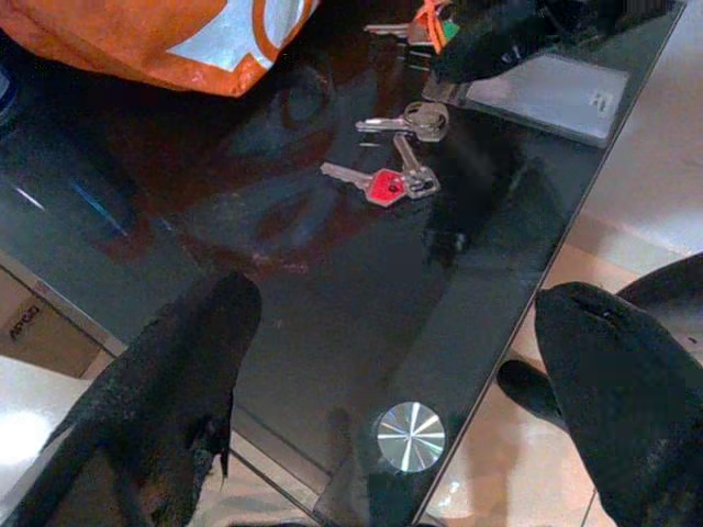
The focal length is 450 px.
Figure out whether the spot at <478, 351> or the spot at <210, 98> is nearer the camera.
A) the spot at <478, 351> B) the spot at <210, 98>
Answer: A
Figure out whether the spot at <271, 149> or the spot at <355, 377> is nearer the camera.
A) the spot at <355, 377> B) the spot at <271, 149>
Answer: A
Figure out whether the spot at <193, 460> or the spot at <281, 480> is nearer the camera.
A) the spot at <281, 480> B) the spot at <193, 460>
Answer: B
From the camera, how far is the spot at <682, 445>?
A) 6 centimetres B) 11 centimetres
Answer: A
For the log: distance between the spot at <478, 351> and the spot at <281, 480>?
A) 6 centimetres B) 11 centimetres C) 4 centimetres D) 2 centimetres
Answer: B
